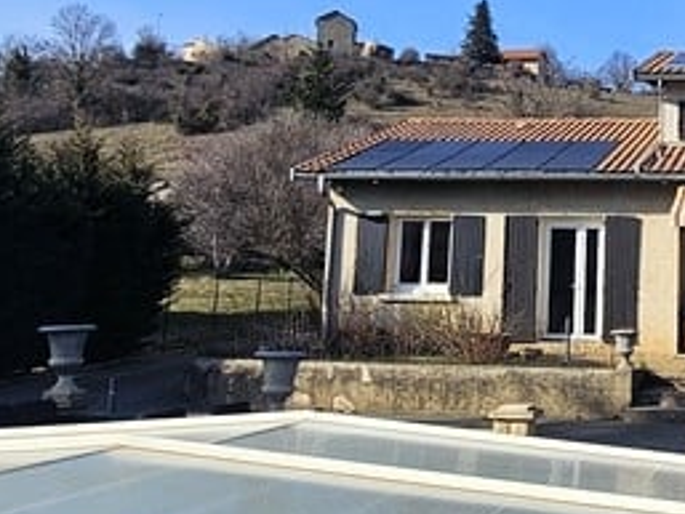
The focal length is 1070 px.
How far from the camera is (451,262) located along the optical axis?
24.4 meters

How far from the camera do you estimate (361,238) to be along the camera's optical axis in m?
25.1

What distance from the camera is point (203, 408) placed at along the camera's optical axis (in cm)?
2170

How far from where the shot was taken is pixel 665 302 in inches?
889

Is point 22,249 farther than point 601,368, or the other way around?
point 22,249

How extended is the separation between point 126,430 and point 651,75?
18271 millimetres

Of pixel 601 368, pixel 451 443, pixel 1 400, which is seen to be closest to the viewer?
pixel 451 443

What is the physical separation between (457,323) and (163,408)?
230 inches

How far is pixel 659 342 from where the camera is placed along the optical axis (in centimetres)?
2260

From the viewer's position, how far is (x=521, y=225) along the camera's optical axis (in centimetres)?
2385

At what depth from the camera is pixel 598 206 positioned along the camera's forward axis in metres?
23.2

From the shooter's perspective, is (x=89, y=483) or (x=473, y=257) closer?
(x=89, y=483)

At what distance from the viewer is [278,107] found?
66766 mm

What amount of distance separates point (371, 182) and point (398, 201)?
72 centimetres

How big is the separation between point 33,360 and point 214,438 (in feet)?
63.1

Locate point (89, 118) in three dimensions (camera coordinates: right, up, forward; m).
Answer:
(-13.89, 8.59, 70.78)

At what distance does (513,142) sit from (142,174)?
31.0 ft

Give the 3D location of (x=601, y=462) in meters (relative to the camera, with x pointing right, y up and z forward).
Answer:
(1.94, -1.54, 8.00)

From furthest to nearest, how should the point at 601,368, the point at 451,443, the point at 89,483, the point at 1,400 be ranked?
1. the point at 1,400
2. the point at 601,368
3. the point at 451,443
4. the point at 89,483

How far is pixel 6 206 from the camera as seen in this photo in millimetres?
25132

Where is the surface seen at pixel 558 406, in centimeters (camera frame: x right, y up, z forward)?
(399, -274, 1972)

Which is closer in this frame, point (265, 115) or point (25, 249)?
point (25, 249)

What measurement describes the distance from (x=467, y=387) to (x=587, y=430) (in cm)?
284
